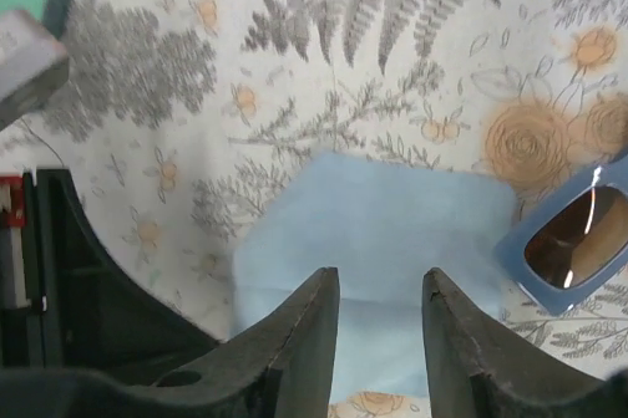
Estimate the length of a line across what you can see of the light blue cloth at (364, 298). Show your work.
Physical size ≈ 11.8 cm
Edges: (350, 394), (384, 165)
Size in the image = sqrt((384 - 350)^2 + (394 - 165)^2) = 232 px
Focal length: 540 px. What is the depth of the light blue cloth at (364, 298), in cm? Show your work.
Distance = focal length * physical size / size in the image = 540 * 11.8 / 232 = 27.5 cm
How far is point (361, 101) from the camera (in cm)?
28.3
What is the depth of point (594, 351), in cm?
25.1
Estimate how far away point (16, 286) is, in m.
0.18
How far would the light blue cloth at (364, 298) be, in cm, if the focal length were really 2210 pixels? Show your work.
Distance = focal length * physical size / size in the image = 2210 * 11.8 / 232 = 112.4 cm
